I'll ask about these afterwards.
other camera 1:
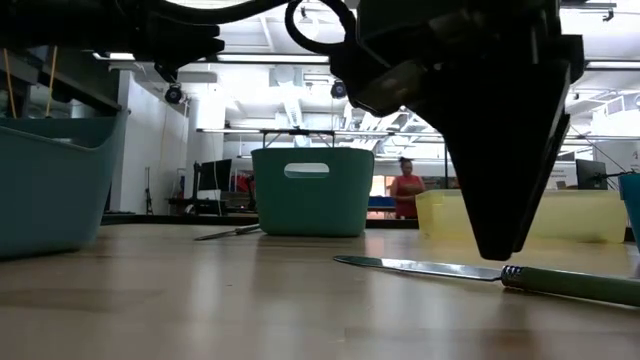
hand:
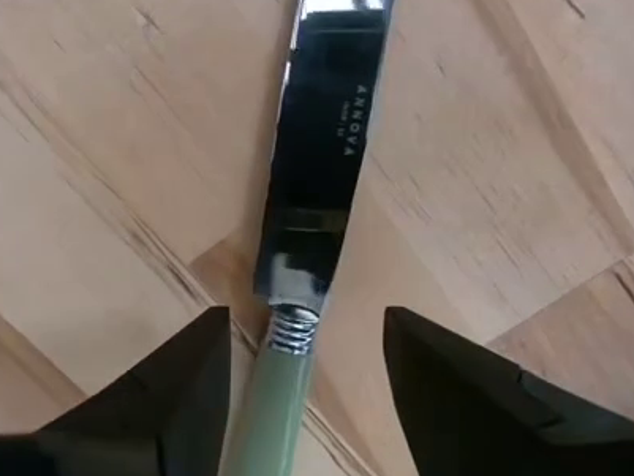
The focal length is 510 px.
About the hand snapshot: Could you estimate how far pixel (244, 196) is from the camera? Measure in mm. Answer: 115 millimetres.
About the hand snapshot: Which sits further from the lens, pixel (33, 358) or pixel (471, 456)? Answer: Pixel (33, 358).
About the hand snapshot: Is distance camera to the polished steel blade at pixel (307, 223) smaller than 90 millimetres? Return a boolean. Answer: False
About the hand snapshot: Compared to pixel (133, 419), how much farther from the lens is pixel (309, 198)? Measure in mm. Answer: 52 millimetres.
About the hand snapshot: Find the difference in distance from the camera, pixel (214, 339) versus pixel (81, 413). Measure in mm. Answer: 25 millimetres.
